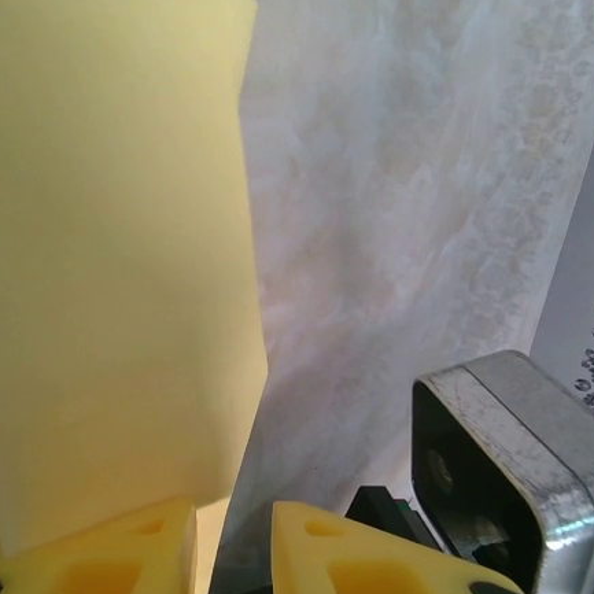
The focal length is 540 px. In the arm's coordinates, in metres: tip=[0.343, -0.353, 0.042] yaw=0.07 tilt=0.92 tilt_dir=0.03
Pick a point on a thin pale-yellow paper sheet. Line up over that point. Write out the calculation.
Thin pale-yellow paper sheet: at (77, 269)
Where the gripper would land: (146, 470)
Gap right in the image: about -0.009 m
Gap up in the image: about 0.046 m
Image right, in the arm's axes = (cos(yaw), sin(yaw)) = (cos(0.07), sin(0.07)) = (0.998, 0.070)
Image up, in the arm's axes = (-sin(yaw), cos(yaw)) = (-0.070, 0.998)
Move = gap right * image right + gap up * image up = -0.009 * (0.998, 0.070) + 0.046 * (-0.070, 0.998) = (-0.012, 0.045) m
New position = tip + move = (0.343, -0.353) + (-0.012, 0.045) = (0.331, -0.308) m
Distance to move = sqrt((-0.012)^2 + 0.045^2) = 0.047 m
Lined up before moving (within 0.02 m)? 0.047 >= 0.02, so no
